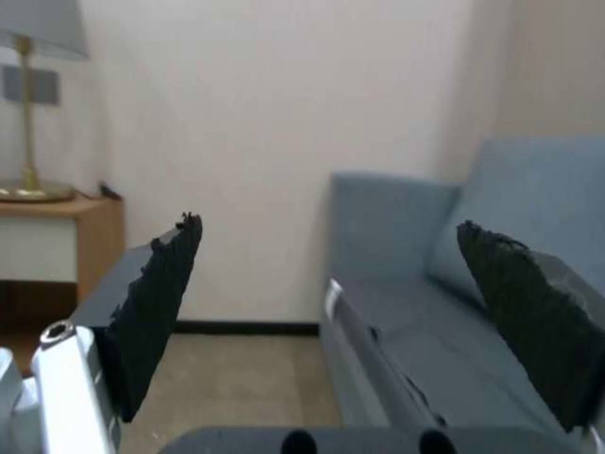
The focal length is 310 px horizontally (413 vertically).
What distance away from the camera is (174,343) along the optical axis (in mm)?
1232

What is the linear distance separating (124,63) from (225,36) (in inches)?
15.37

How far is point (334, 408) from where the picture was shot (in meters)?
1.019

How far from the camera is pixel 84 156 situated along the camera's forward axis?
3.847 ft

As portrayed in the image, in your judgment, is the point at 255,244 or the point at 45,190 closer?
the point at 45,190

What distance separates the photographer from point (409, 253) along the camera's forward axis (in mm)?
1216

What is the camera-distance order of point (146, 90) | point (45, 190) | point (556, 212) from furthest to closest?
point (146, 90) → point (45, 190) → point (556, 212)

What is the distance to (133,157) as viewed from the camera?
1202 mm

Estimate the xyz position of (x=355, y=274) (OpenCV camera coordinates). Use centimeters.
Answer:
(19.8, 13.1, 117.2)

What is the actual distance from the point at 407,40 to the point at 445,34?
177 millimetres

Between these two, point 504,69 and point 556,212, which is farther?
point 504,69

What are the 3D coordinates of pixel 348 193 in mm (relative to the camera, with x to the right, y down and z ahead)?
(178, -105, 1203)

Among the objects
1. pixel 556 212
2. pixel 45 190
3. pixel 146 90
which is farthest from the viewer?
pixel 146 90

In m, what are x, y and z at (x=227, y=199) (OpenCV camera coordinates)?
(-0.316, -0.091, 1.275)

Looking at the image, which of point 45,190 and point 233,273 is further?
point 233,273

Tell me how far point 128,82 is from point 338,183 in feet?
2.810

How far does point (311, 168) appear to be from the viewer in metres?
1.314

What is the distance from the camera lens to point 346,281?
1066 millimetres

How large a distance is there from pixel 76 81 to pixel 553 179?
159.6 centimetres

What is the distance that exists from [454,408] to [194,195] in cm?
106.8

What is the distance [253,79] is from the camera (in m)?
1.236

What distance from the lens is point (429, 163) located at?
4.564 ft
